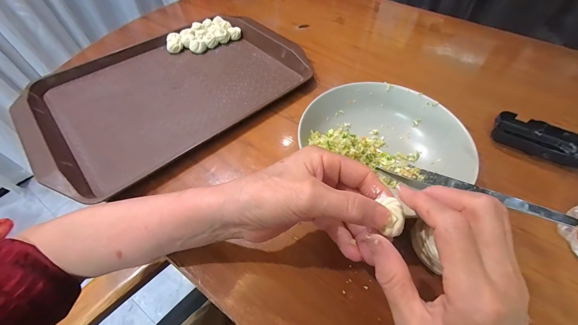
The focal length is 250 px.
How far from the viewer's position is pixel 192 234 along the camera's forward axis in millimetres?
215

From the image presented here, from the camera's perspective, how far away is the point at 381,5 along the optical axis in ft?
2.984

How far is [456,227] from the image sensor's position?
15.1 centimetres

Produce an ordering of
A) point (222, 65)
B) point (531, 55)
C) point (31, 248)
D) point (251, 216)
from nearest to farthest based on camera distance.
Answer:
point (251, 216) → point (31, 248) → point (222, 65) → point (531, 55)

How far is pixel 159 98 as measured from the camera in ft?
1.337

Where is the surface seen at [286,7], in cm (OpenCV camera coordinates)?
(-0.7, -43.9, 71.2)

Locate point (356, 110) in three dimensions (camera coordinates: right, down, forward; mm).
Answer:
(98, -75, 365)

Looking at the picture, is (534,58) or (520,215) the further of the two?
(534,58)

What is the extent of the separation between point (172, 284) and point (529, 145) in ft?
3.895

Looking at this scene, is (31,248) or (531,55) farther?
(531,55)

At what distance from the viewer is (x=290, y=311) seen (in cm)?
23.8

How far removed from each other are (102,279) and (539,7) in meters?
1.247

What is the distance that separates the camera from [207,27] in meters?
0.530

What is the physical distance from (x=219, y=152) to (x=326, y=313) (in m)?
0.236

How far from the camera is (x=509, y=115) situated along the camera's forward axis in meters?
0.370

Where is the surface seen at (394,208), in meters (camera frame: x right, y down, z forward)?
(0.078, 0.034, 0.187)

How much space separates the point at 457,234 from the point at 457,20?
3.320 feet

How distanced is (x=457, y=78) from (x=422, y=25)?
0.858 feet

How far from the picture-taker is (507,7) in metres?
0.762

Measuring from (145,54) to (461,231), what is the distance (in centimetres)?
57.2

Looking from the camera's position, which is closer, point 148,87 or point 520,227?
point 520,227

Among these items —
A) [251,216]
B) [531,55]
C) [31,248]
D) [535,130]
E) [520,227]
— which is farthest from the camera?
[531,55]

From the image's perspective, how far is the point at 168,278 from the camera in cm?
103.6
